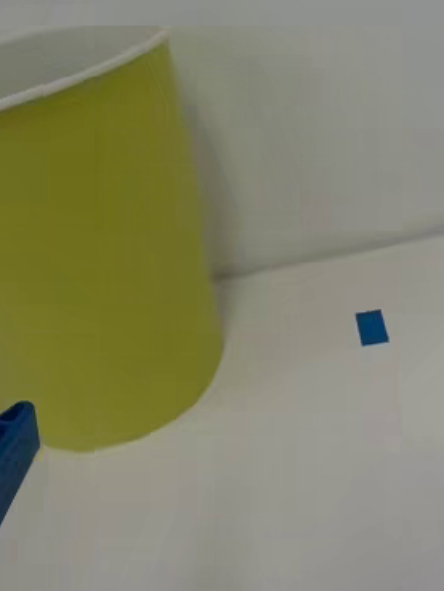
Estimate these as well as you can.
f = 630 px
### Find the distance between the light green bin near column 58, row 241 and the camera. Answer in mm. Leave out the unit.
326

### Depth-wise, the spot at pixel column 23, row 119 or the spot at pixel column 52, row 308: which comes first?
spot at pixel column 23, row 119

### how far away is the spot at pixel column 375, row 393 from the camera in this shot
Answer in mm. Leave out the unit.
399

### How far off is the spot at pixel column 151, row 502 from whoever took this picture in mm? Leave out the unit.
373

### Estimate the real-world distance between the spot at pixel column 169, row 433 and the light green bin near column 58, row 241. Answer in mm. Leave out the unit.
154

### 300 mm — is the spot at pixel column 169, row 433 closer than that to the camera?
nope

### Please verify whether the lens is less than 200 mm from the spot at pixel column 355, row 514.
nope

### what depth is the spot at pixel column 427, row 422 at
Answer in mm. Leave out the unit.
369

